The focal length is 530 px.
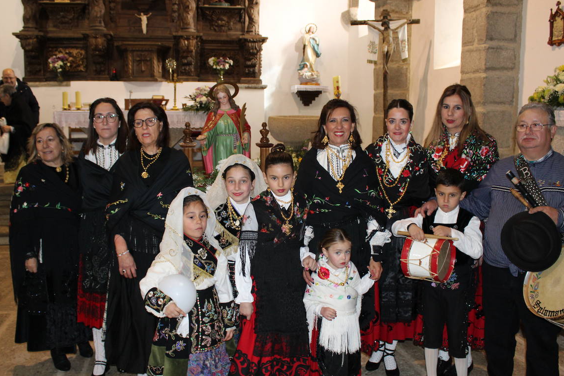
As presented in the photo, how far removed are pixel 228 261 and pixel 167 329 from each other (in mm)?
523

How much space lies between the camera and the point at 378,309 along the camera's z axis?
3.38m

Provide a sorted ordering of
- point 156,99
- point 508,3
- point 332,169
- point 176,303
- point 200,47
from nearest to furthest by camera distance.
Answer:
point 176,303 < point 332,169 < point 508,3 < point 156,99 < point 200,47

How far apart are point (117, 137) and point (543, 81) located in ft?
14.8

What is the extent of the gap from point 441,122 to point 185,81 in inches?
300

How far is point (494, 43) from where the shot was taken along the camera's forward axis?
19.6 feet

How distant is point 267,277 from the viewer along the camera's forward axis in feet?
9.53

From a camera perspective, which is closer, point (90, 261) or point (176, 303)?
point (176, 303)

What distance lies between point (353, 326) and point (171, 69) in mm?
7310

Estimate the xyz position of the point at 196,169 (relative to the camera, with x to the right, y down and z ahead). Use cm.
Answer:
(-132, -28, 808)

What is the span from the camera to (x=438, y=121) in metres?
3.45

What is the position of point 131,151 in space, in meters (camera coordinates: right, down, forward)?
(-0.91, -0.22, 3.16)

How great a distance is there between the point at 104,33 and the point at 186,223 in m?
8.12

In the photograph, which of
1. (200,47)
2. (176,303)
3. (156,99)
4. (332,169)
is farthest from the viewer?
(200,47)

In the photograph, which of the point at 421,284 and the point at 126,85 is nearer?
the point at 421,284

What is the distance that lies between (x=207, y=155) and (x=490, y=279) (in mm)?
4275

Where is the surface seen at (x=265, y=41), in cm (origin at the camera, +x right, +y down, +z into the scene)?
(-32, -292, 1060)

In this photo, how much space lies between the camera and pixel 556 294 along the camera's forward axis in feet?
8.43

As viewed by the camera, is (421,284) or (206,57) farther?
(206,57)

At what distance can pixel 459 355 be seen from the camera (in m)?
2.99

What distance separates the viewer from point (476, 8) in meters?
6.05

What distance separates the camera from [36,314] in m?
3.43

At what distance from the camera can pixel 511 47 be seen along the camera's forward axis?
19.7 ft
